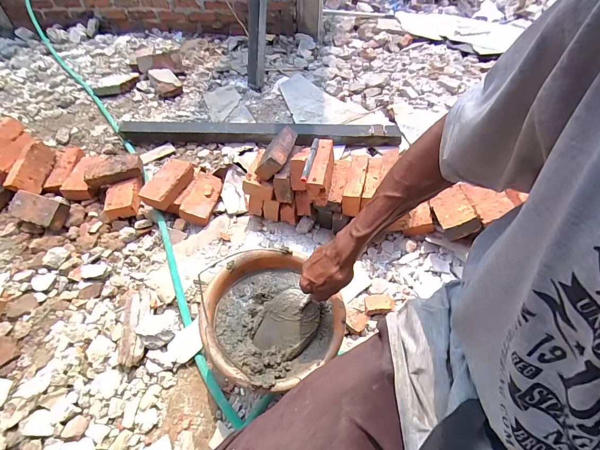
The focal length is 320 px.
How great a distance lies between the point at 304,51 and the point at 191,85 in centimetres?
63.0

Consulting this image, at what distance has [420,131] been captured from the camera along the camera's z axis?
3.928ft

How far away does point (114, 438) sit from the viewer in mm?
595

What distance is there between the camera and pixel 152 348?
665mm

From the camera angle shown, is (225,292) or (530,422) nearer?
(530,422)

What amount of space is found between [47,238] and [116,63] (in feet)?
3.996

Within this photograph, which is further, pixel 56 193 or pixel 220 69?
pixel 220 69

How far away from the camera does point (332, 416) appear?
1.145 feet

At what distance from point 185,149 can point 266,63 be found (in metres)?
0.772

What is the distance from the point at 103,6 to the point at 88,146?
1366mm

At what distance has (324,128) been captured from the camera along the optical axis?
44.85 inches

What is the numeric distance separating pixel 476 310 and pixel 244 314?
40.9cm

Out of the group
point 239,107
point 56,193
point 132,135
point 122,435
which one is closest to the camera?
point 122,435

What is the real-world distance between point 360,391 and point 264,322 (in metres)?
0.267

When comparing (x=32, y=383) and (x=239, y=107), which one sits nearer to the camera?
(x=32, y=383)

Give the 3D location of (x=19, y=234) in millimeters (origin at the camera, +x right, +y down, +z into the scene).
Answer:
(-802, 28, 924)

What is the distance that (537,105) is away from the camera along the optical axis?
0.205 m

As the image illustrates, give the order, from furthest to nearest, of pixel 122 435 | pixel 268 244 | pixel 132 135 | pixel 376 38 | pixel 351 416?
pixel 376 38 → pixel 132 135 → pixel 268 244 → pixel 122 435 → pixel 351 416

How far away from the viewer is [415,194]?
0.407 m

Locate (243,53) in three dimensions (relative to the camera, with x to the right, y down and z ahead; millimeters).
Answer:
(-310, -932, 1755)

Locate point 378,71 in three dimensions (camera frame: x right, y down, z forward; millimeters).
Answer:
(377, -740, 1557)

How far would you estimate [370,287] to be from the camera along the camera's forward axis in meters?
0.791

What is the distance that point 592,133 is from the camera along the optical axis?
163 mm
